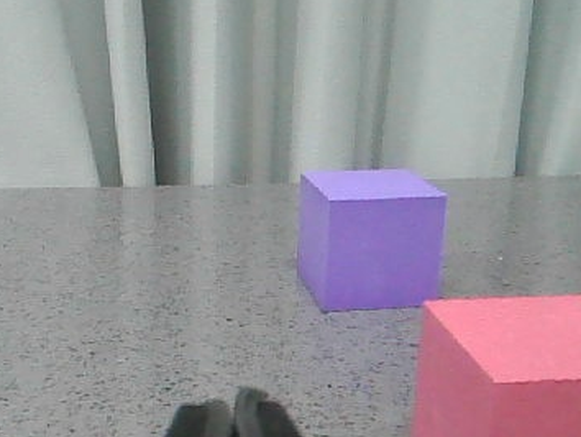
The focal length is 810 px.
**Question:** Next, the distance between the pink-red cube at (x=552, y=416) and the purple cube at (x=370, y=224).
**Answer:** In the real scene, the pink-red cube at (x=552, y=416) and the purple cube at (x=370, y=224) are separated by 0.185 metres, point to point.

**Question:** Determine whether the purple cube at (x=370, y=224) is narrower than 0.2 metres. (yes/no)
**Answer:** yes

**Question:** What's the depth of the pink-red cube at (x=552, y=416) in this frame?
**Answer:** The pink-red cube at (x=552, y=416) is at a depth of 0.232 metres.

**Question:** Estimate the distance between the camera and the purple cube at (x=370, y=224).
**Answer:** Looking through the camera, the purple cube at (x=370, y=224) is about 0.403 metres away.

